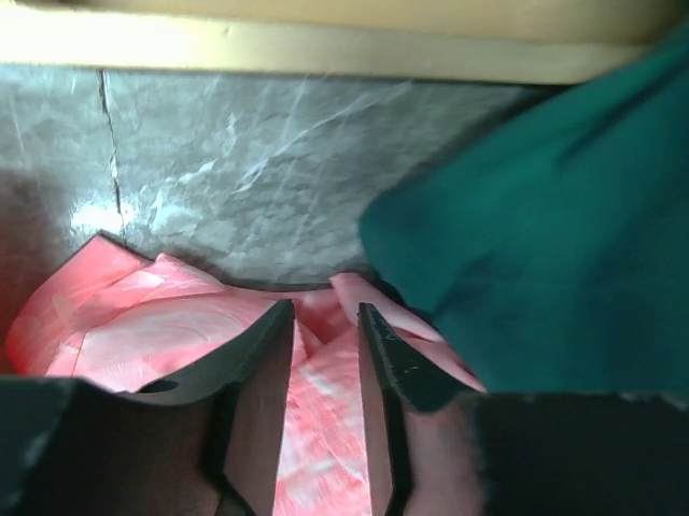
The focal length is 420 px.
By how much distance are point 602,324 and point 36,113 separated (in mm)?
251

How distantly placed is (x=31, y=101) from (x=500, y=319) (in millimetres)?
228

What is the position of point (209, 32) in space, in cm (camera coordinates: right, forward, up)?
(-4.4, 13.7, 7.5)

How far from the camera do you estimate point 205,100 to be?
7.56 inches

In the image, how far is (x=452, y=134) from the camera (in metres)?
0.229

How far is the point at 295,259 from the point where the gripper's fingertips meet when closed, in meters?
0.093

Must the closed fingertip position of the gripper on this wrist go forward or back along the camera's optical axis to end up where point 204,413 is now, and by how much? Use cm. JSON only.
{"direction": "back", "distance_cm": 9.5}

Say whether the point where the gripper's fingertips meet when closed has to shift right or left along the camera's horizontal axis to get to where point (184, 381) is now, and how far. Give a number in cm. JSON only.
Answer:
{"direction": "left", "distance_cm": 2.3}

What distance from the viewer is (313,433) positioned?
0.202 m

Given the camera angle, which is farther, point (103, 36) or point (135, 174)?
point (135, 174)

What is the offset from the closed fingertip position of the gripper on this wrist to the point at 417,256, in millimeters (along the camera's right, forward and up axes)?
(45, 72, 20)

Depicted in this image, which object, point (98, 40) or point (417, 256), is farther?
point (417, 256)

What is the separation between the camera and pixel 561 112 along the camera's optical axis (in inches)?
6.78

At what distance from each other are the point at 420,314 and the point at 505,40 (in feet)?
0.451

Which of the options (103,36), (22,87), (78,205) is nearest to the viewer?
(103,36)

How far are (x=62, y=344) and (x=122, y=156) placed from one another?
0.087 meters

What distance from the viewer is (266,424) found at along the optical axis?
0.310ft

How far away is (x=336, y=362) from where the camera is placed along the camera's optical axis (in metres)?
0.202

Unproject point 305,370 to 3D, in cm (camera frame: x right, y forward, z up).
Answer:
(-1.8, 20.1, -5.2)

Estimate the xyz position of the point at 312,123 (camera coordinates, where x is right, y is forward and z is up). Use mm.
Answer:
(-15, 208, 68)

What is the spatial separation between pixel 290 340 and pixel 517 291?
0.122 metres

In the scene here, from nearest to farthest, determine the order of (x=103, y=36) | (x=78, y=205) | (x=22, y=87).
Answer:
(x=103, y=36)
(x=22, y=87)
(x=78, y=205)

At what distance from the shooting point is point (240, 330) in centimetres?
20.1

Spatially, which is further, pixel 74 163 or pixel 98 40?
pixel 74 163

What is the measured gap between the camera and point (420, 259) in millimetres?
222

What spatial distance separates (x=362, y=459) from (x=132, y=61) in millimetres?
195

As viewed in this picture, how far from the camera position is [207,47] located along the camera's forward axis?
0.139 metres
